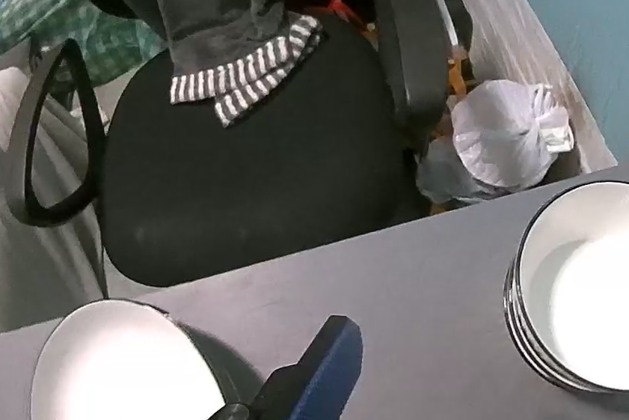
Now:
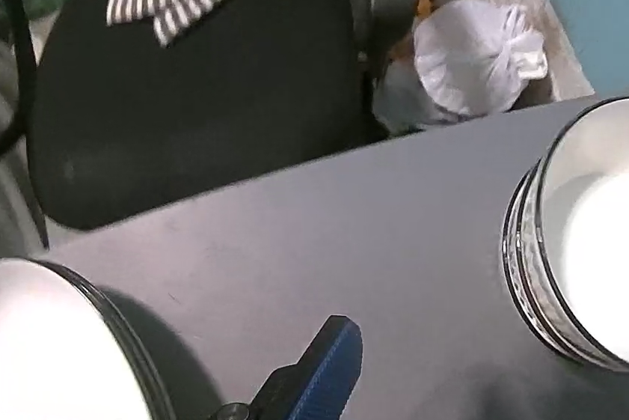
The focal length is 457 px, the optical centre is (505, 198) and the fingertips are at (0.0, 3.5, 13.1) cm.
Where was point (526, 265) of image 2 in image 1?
[520, 315]
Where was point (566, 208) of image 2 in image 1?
[555, 269]
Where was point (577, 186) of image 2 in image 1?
[565, 251]
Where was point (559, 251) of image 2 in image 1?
[548, 303]
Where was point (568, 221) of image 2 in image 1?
[556, 280]
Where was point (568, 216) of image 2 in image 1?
[557, 276]
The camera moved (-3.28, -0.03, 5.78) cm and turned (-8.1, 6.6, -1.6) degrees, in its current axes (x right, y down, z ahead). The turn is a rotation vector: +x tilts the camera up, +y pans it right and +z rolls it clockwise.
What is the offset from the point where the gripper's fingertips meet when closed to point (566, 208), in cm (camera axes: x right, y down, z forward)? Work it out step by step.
Same point in image 1: (555, 269)
Lens distortion: small
With the camera's turn undone = (555, 269) rotated by (8.1, -6.6, 1.6) degrees = (501, 204)
Shift in x = 501 - 566 = -65 px
Pixels from centre = 501 - 505 = -4 px
Depth = (focal length * move right - pixels from centre * move ahead) / shift = (457 * (-3.28) - (-4) * 5.78) / (-65) = (-1498.96 - (-23.12)) / (-65) = -1475.84 / (-65) = 22.7 cm
Right of the camera = (x - centre x) * depth / focal length = (566 - 505) * 22.7 / 457 = 3.0 cm
Down from the camera = (y - centre y) * depth / focal length = (208 - 198) * 22.7 / 457 = 0.5 cm
Offset = (right, down, depth) - fingertips = (3.0, 0.5, 22.7) - (0.0, 3.5, 13.1) = (3.0, -3.0, 9.6) cm
Would the fingertips close on that exact spot? no
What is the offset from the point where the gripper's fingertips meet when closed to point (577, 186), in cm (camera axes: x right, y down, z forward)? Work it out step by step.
Same point in image 1: (565, 251)
Lens distortion: small
With the camera's turn undone = (565, 251) rotated by (8.1, -6.6, 1.6) degrees = (511, 187)
Shift in x = 511 - 577 = -66 px
Pixels from centre = 511 - 505 = 6 px
Depth = (focal length * move right - pixels from centre * move ahead) / shift = (457 * (-3.28) - 6 * 5.78) / (-66) = (-1498.96 - 34.68) / (-66) = -1533.64 / (-66) = 23.2 cm
Right of the camera = (x - centre x) * depth / focal length = (577 - 505) * 23.2 / 457 = 3.7 cm
Down from the camera = (y - centre y) * depth / focal length = (186 - 198) * 23.2 / 457 = -0.6 cm
Offset = (right, down, depth) - fingertips = (3.7, -0.6, 23.2) - (0.0, 3.5, 13.1) = (3.7, -4.1, 10.1) cm
Would the fingertips close on that exact spot? no
